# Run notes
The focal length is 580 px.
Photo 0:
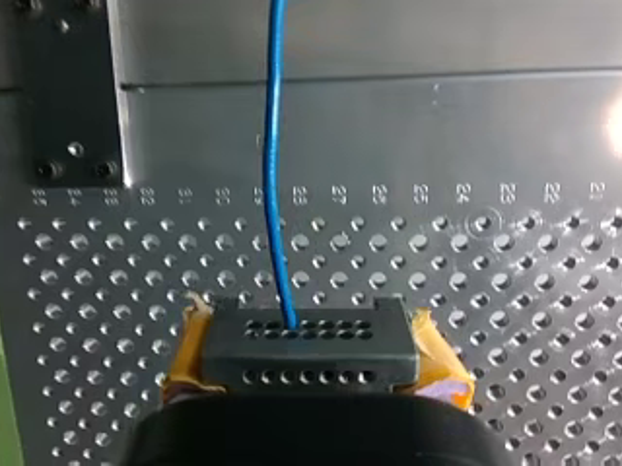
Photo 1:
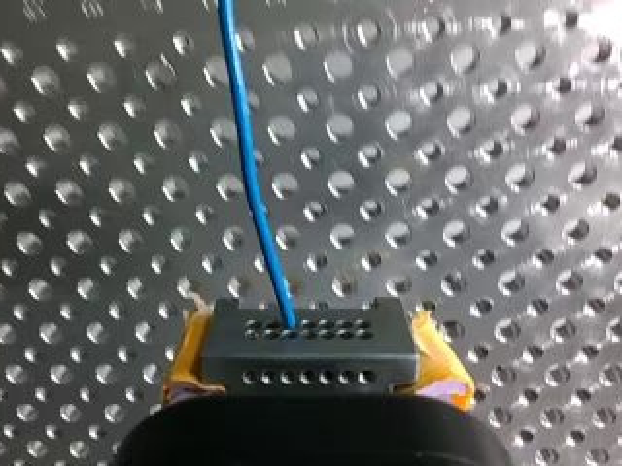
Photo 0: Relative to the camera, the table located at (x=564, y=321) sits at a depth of 29.3 cm.
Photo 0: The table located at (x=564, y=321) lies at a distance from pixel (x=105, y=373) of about 24.8 cm.
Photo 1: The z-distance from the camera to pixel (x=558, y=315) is 21.8 cm.
